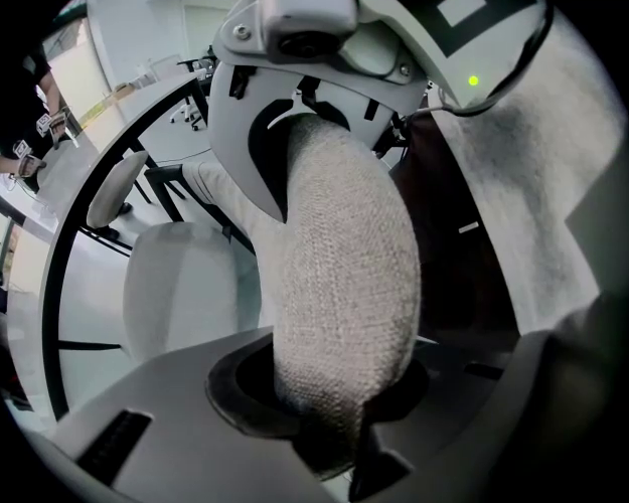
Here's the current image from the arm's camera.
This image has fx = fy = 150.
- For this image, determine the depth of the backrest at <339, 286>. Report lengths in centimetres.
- 6.2cm.
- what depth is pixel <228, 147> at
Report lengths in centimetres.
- 7.1cm.
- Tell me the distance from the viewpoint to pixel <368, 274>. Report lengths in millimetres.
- 60mm.
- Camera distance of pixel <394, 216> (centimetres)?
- 6.1cm.
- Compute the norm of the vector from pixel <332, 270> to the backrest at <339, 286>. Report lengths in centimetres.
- 0.8cm.
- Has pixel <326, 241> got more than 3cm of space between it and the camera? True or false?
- True.
